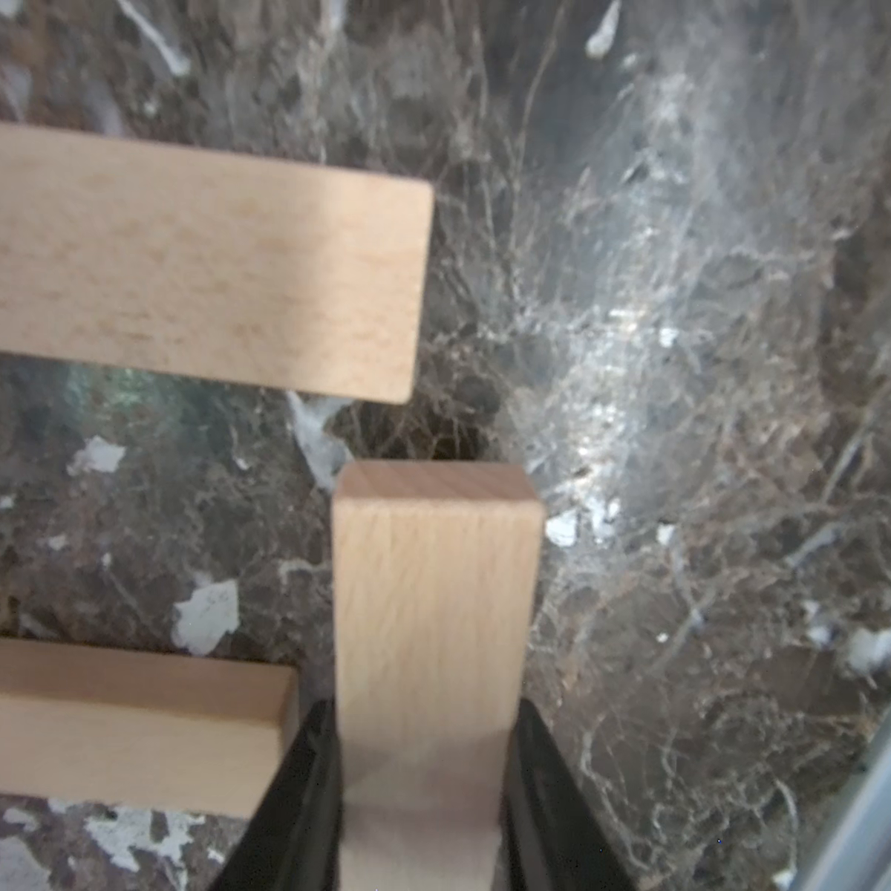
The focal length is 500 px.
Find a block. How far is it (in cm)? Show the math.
Position in the image: (64, 722)
Opposite edges: (58, 798), (73, 645)
Size in the image = √((73 - 58)² + (798 - 645)²) = 154 px
Real size ≈ 3.2 cm
Depth = focal length · real size / size in the image = 500 · 3.2 / 154 = 10.4 cm
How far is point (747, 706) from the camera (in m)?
0.113
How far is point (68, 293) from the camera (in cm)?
7.3
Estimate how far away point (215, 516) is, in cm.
10.1
